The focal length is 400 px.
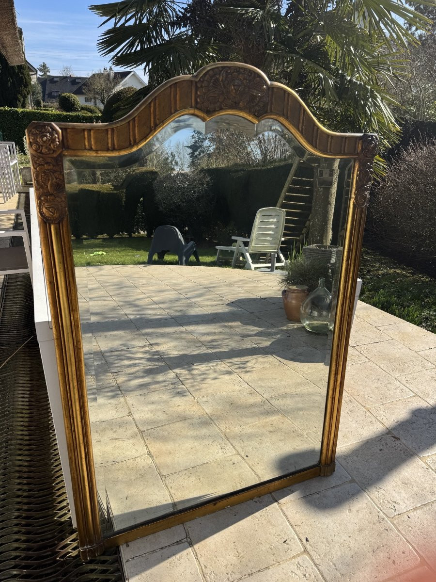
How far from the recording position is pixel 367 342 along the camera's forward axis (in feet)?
13.7

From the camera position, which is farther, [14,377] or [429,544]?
[14,377]

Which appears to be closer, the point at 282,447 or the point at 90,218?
the point at 90,218

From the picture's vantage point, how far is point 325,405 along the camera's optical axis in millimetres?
2100

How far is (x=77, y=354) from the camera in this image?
1.49 metres

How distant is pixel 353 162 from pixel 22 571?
2.22m

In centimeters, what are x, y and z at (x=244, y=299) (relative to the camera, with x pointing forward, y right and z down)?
(190, 12, 4)

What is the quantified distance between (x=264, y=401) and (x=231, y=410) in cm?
17

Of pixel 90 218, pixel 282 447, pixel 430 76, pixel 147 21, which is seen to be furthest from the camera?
pixel 430 76

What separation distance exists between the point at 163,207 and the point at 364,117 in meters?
3.53

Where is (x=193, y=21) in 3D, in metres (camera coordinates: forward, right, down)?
(4.26, -0.26, -2.84)

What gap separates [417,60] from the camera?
1319 cm

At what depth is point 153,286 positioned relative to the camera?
1.75 metres

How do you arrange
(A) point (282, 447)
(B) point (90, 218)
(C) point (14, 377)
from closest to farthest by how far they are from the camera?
(B) point (90, 218) → (A) point (282, 447) → (C) point (14, 377)

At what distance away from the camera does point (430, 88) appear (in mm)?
13047

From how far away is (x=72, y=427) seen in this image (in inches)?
61.9

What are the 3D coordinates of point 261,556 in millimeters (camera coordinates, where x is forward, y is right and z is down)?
(1812, 197, 1189)

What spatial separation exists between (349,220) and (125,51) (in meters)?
3.71

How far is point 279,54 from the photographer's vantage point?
390 cm

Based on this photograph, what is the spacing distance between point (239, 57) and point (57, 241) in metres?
3.61

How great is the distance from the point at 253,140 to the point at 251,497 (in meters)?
1.75

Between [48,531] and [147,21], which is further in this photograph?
[147,21]

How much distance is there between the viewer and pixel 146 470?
185cm
